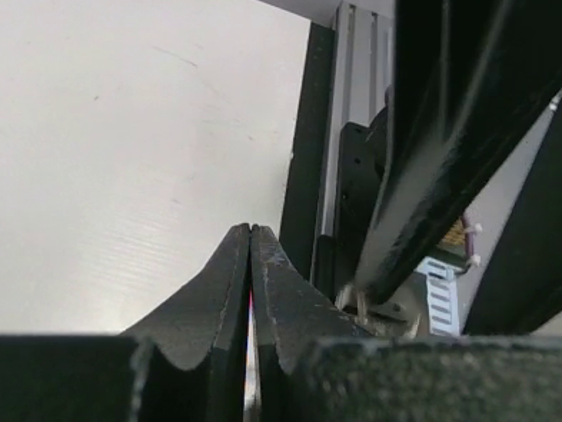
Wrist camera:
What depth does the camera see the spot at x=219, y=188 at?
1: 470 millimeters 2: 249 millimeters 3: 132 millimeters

1

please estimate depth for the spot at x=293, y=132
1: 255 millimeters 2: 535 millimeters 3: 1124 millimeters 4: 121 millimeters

2

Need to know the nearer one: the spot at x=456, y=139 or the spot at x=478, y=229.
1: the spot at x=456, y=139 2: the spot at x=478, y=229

1

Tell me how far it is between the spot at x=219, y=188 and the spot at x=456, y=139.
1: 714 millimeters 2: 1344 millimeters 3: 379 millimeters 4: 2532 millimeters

3

